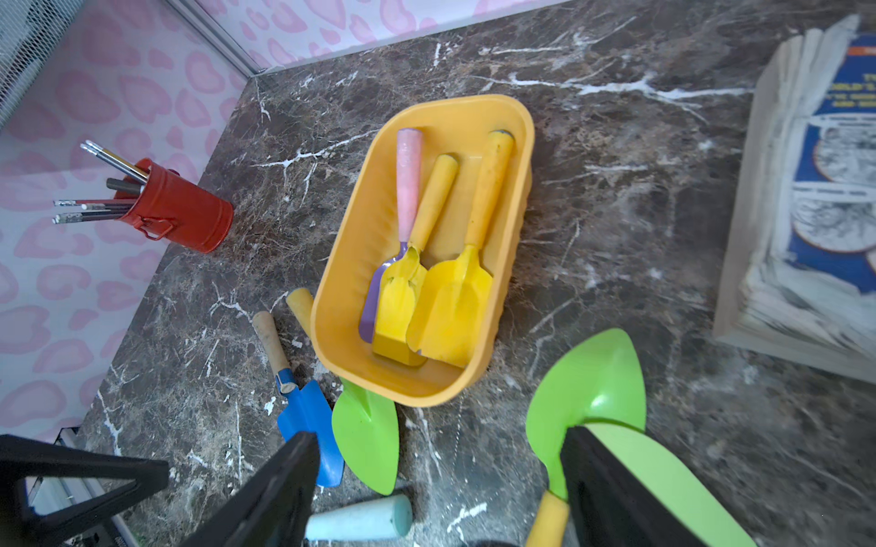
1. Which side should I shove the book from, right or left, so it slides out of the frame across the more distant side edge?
Right
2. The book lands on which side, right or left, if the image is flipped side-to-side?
Left
